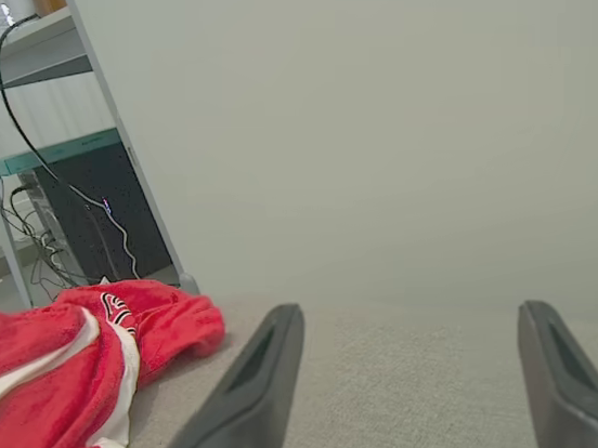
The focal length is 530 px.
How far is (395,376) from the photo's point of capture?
0.35 metres

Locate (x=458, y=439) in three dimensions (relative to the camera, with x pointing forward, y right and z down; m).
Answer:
(0.266, 0.084, 0.116)

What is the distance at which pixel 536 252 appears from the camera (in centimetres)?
63.2

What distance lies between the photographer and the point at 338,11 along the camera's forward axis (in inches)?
27.50

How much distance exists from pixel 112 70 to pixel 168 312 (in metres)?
0.65

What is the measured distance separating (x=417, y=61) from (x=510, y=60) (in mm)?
119

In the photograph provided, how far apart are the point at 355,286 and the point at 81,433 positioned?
568 mm

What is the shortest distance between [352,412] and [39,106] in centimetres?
238.5

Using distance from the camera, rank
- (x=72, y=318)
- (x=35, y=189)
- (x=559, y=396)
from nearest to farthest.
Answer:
(x=559, y=396)
(x=72, y=318)
(x=35, y=189)

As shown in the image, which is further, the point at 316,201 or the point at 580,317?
the point at 316,201

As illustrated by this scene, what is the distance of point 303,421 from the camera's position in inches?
12.77

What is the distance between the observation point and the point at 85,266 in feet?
5.61

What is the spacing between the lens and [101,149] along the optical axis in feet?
5.45

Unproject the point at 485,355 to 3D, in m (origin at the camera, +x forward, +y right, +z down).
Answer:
(0.346, 0.128, 0.091)

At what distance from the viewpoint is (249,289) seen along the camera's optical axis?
1022 millimetres

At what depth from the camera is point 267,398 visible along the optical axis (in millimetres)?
81

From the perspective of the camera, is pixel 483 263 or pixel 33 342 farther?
pixel 483 263

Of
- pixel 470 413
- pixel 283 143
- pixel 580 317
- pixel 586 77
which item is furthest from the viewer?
pixel 283 143

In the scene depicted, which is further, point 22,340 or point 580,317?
point 580,317

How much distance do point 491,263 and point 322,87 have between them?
1.101 ft

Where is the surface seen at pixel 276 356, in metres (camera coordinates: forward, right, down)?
(0.089, -0.004, 0.022)

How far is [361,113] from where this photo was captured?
2.393 ft

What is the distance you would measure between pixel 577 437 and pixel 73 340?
0.39 meters
